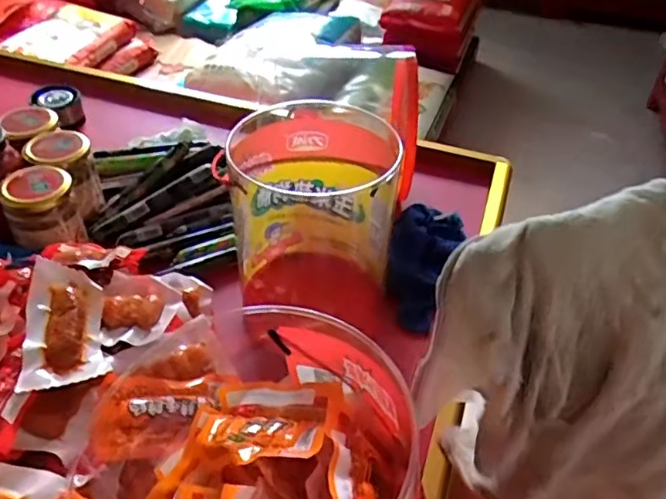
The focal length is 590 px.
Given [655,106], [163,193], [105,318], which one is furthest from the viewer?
[655,106]

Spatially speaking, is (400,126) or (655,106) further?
(655,106)

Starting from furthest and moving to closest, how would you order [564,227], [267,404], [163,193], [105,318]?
1. [163,193]
2. [105,318]
3. [267,404]
4. [564,227]

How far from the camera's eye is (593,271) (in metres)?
0.282

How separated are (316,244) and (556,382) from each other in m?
0.343

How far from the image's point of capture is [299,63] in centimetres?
192.2

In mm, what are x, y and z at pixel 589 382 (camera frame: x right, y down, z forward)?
(133, 69, 305)

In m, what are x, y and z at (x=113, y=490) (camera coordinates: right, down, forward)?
(-0.147, 0.162, 0.390)

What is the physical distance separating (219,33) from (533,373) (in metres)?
2.490

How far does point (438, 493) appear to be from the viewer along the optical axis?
1.453ft

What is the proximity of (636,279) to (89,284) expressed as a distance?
39.0cm

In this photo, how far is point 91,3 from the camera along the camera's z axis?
244.9 cm

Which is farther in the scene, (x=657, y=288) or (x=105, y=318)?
(x=105, y=318)

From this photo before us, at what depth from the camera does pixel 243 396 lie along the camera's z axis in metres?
0.385

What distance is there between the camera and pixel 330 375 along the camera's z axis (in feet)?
1.254

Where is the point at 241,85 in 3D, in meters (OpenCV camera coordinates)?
(-0.277, -0.499, 1.775)

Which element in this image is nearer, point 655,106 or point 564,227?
point 564,227

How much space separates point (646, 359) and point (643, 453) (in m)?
0.056

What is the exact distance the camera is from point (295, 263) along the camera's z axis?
0.546m

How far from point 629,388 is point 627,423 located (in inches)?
0.83

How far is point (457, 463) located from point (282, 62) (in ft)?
5.435

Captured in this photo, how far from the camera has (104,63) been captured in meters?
2.032

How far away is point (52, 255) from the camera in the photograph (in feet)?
1.676
